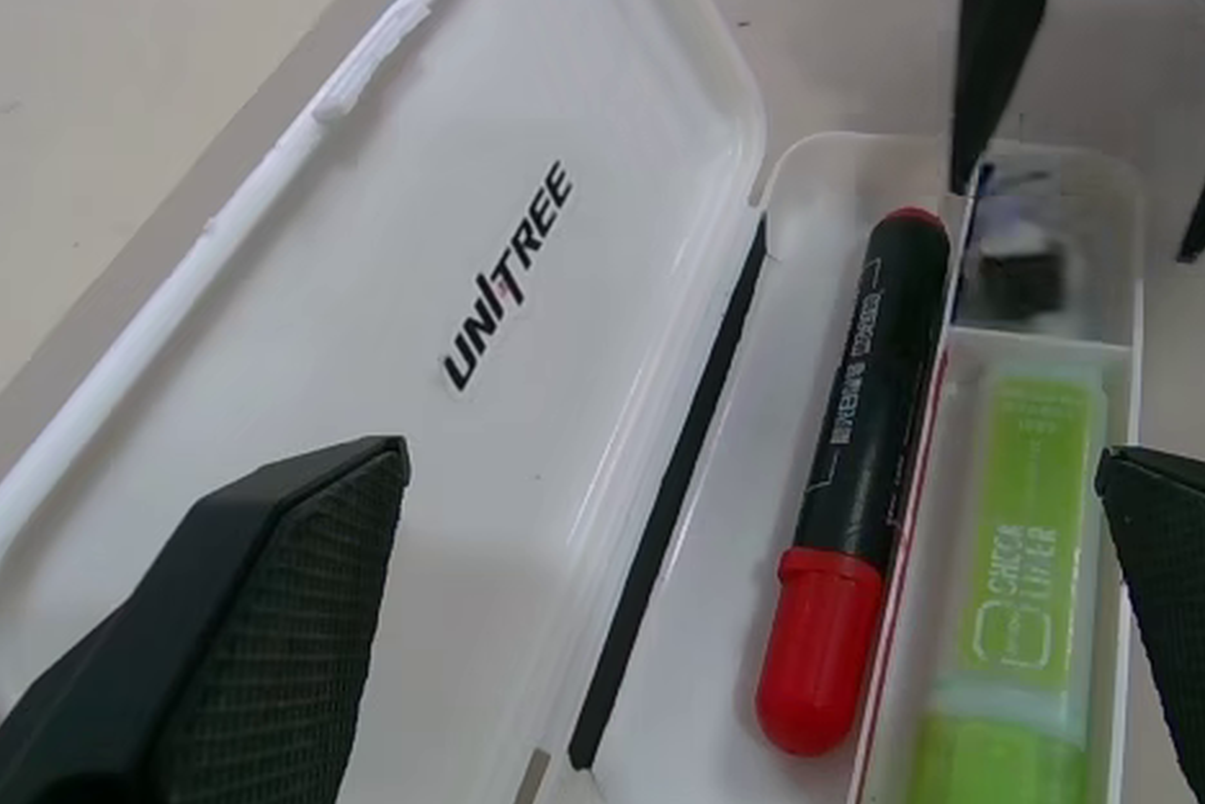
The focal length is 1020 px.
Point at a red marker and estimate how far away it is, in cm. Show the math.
Location: (861, 441)
Edge pixels: (811, 473), (902, 491)
Size in the image = √((902 − 811)² + (491 − 473)²) = 93 px
Actual size ≈ 1.8 cm
Distance from the camera = focal length × actual size / size in the image = 1020 × 1.8 / 93 = 19.7 cm
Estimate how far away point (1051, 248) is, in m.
0.233
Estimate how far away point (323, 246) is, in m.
0.151
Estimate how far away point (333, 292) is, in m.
0.152
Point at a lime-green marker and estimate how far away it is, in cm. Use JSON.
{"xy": [1015, 751], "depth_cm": 16.0}
